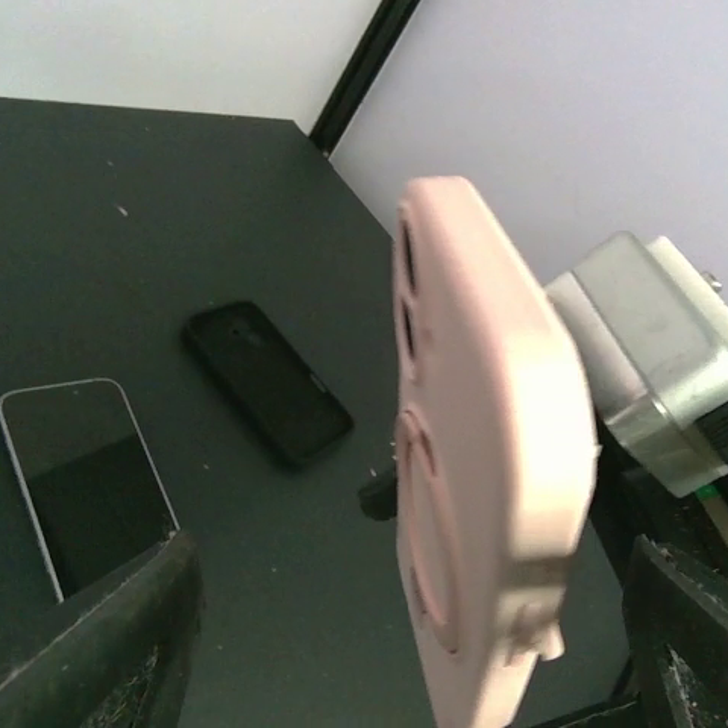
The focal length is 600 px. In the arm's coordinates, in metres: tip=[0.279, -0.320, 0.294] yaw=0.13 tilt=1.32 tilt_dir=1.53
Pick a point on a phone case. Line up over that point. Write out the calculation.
Phone case: pixel (470, 408)
Going straight down, the gripper lands at: (413, 574)
Error right in the image ≈ -0.004 m
Error up in the image ≈ 0.017 m
Image right, in the arm's axes = (cos(yaw), sin(yaw)) = (cos(0.13), sin(0.13)) = (0.992, 0.130)
Image up, in the arm's axes = (-sin(yaw), cos(yaw)) = (-0.130, 0.992)
Move = error right × image right + error up × image up = -0.004 × (0.992, 0.130) + 0.017 × (-0.130, 0.992) = (-0.006, 0.016) m
Target = tip + move = (0.279, -0.320) + (-0.006, 0.016) = (0.273, -0.304) m
Distance to move = √((-0.006)² + 0.016²) = 0.017 m
Already lined up (within 0.02 m)? 0.017 < 0.02, so yes
